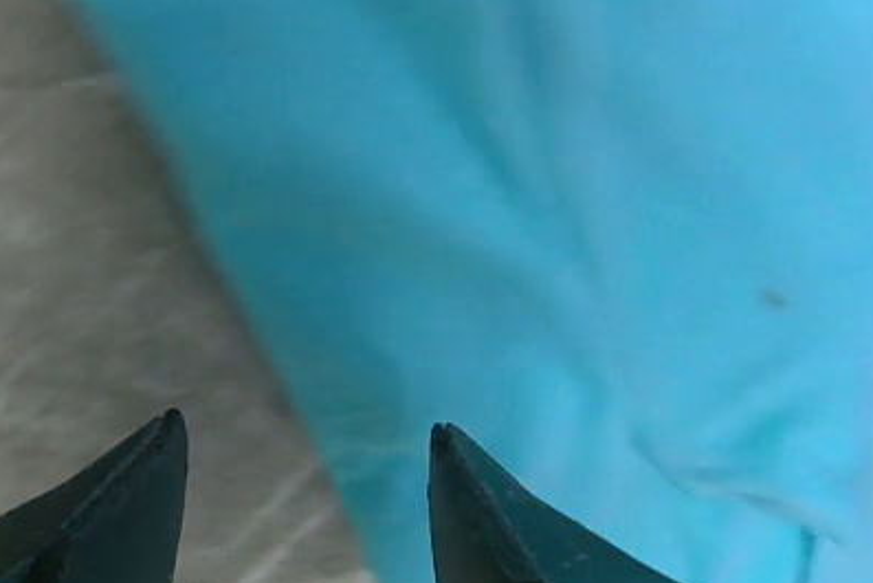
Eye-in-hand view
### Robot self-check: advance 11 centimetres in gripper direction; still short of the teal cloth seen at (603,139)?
No.

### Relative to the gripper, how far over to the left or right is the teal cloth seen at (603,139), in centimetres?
Right by 5.8 centimetres.

